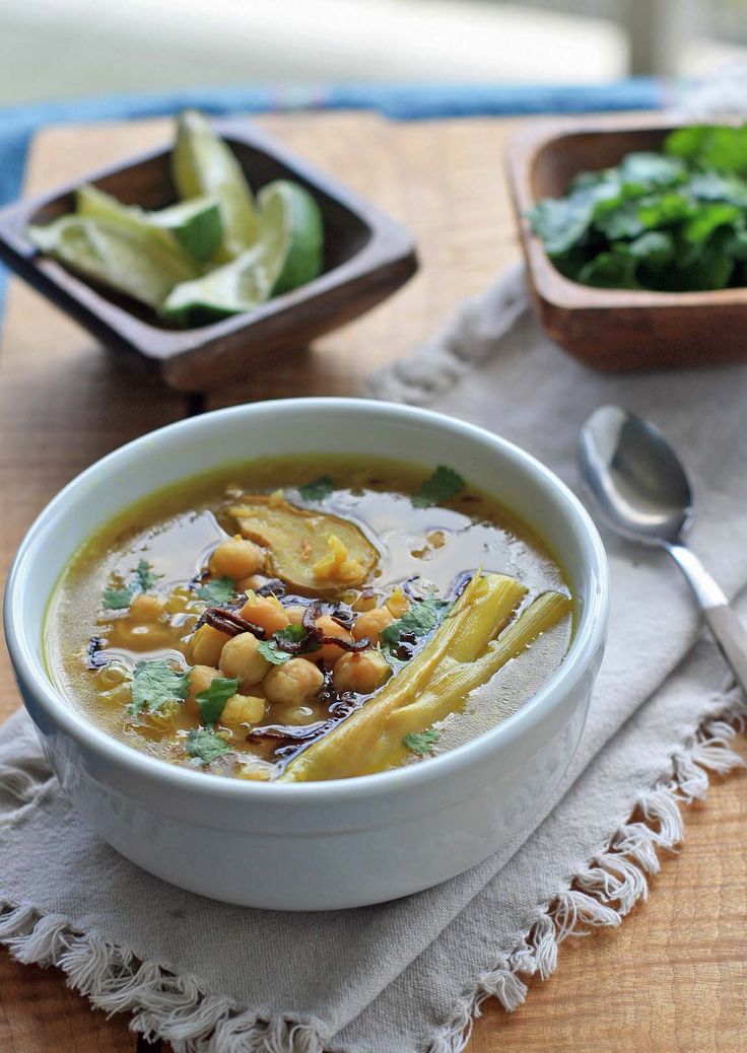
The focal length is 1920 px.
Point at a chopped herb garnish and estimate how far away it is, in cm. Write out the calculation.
Pixel: (414, 622)
Endpoints: (382, 645), (447, 601)
Size in the image = √((447 - 382)² + (645 - 601)²) = 78 px
Real size ≈ 1.9 cm
Depth = focal length · real size / size in the image = 1920 · 1.9 / 78 = 46.8 cm
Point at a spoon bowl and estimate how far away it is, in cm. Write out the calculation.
Pixel: (635, 476)
Endpoints: (594, 411), (675, 542)
Size in the image = √((675 - 594)² + (542 - 411)²) = 154 px
Real size ≈ 4.4 cm
Depth = focal length · real size / size in the image = 1920 · 4.4 / 154 = 54.9 cm
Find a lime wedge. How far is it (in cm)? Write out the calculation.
Pixel: (117, 256)
Endpoints: (30, 226), (189, 279)
Size in the image = √((189 - 30)² + (279 - 226)²) = 168 px
Real size ≈ 5.3 cm
Depth = focal length · real size / size in the image = 1920 · 5.3 / 168 = 60.6 cm
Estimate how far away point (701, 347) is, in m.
0.58
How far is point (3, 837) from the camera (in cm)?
45.2
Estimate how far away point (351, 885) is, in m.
0.41
